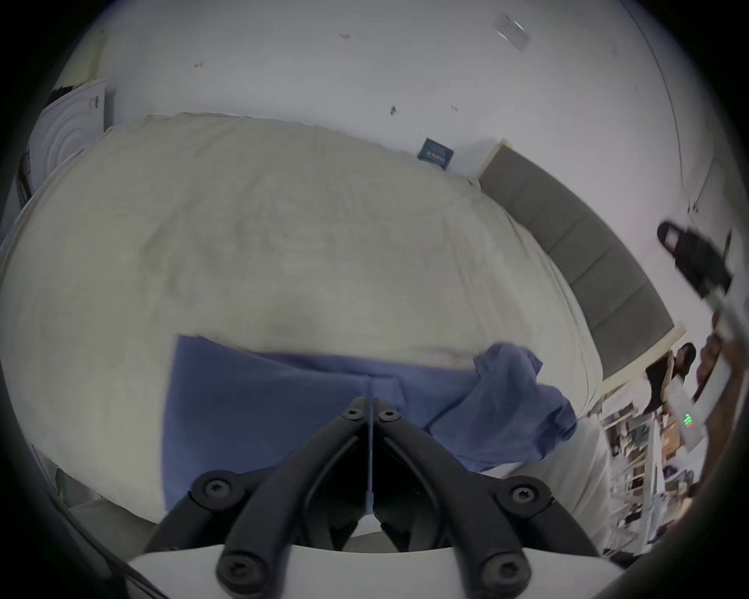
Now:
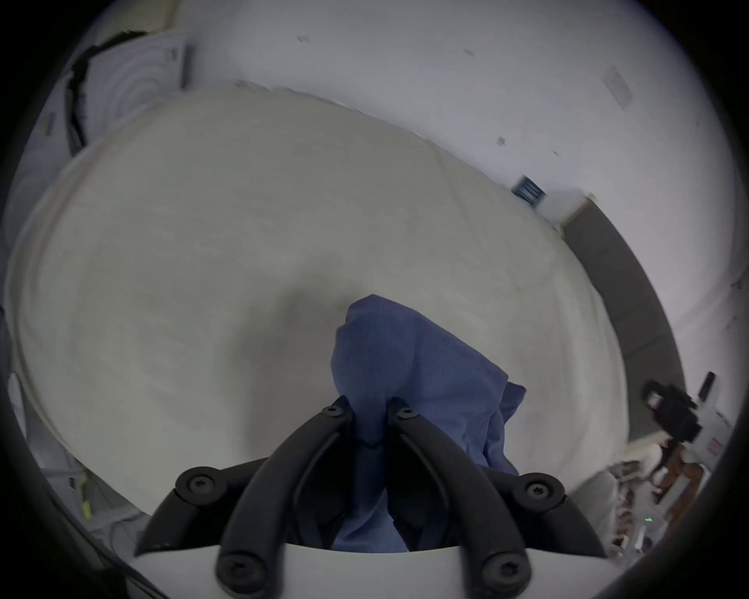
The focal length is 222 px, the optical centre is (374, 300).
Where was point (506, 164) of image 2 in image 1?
[404, 131]
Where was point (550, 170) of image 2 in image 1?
[452, 127]
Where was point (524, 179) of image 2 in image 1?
[428, 142]
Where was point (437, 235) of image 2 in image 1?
[268, 184]
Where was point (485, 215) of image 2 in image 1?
[353, 167]
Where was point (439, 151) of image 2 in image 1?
[324, 132]
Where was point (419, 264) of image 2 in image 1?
[233, 206]
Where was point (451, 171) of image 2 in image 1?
[328, 143]
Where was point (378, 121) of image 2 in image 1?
[264, 120]
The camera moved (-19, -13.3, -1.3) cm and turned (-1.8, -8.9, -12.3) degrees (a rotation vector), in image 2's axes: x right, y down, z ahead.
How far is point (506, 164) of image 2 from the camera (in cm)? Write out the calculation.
In image 1: (404, 131)
Lens distortion: too large to triangulate
Depth ≈ 83.6 cm
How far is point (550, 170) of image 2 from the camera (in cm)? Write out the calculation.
In image 1: (452, 127)
Lens distortion: too large to triangulate
Depth ≈ 77.7 cm
